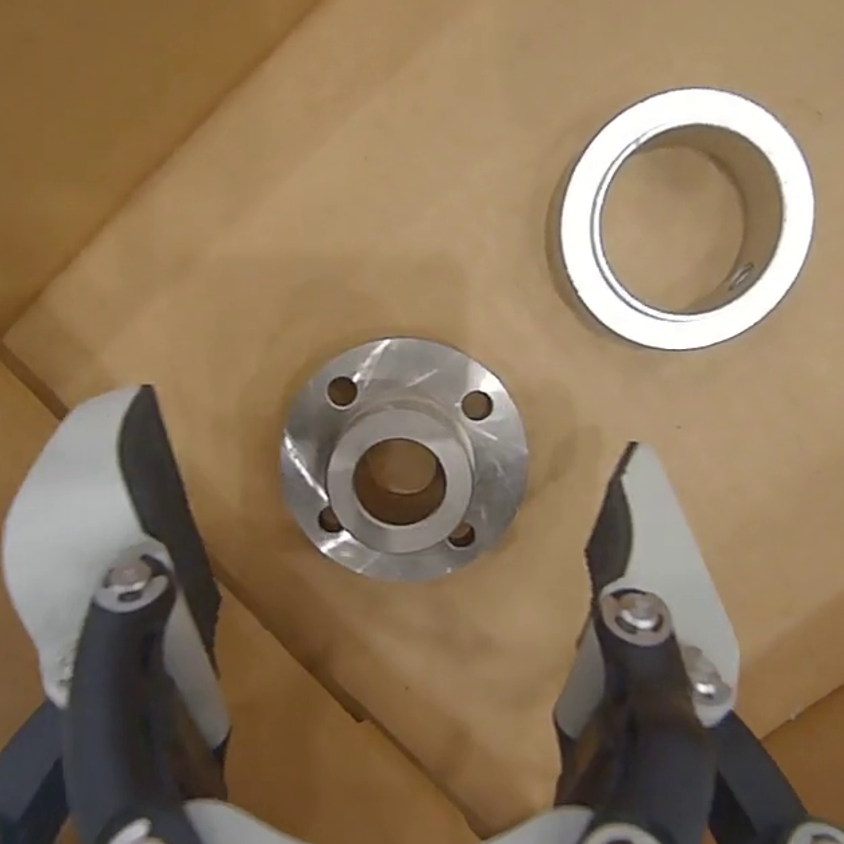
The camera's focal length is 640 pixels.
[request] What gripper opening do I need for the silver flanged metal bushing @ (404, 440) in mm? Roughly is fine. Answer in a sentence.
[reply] The physical width of the silver flanged metal bushing @ (404, 440) comes out to 54 millimeters.
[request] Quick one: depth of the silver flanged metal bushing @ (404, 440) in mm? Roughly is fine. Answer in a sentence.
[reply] The photo places the silver flanged metal bushing @ (404, 440) at a depth of 148 millimeters.
